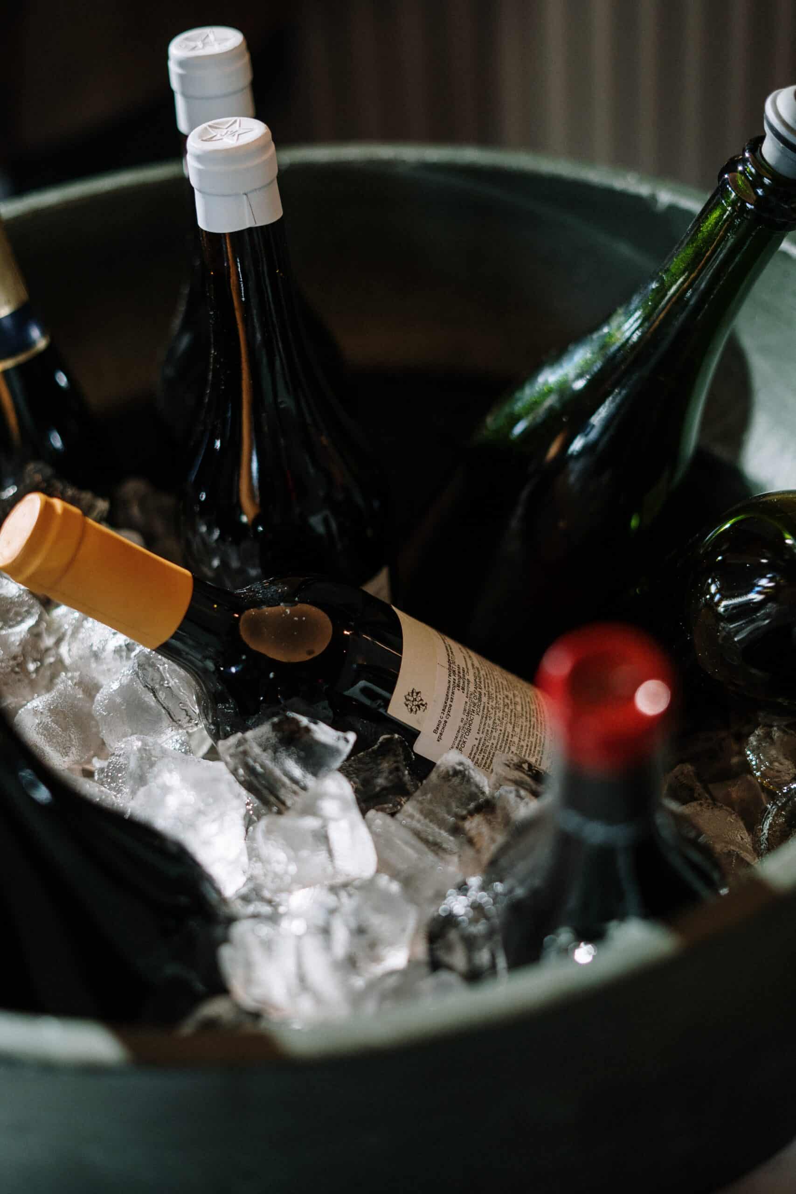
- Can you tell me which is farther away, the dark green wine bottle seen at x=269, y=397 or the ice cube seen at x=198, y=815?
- I'd go with the dark green wine bottle.
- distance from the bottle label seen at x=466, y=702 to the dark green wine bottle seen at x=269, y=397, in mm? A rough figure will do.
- Straight line: 159 millimetres.
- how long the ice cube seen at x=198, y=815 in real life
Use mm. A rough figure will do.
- around 46 millimetres
